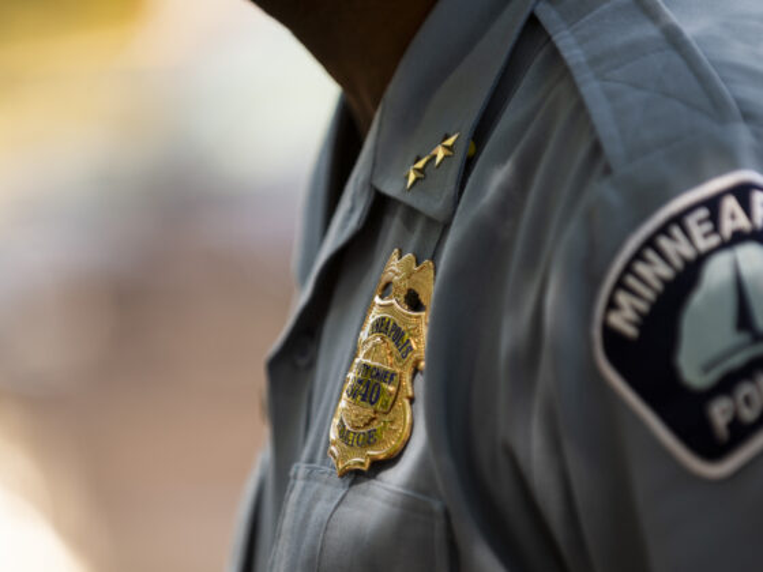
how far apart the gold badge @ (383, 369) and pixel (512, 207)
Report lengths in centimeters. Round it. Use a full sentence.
Between the gold badge @ (383, 369) and pixel (512, 207), the distance is 8 centimeters.
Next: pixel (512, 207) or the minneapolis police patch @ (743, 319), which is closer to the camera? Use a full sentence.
Of the two, pixel (512, 207) and the minneapolis police patch @ (743, 319), the one nearest the camera is the minneapolis police patch @ (743, 319).
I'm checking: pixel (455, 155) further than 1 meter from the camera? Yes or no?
No
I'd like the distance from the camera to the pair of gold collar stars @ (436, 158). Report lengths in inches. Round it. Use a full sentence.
Looking through the camera, the pair of gold collar stars @ (436, 158) is about 24 inches away.
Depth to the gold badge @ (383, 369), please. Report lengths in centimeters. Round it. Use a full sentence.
The range from the camera to the gold badge @ (383, 369) is 59 centimeters.
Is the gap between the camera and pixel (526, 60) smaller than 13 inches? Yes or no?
No
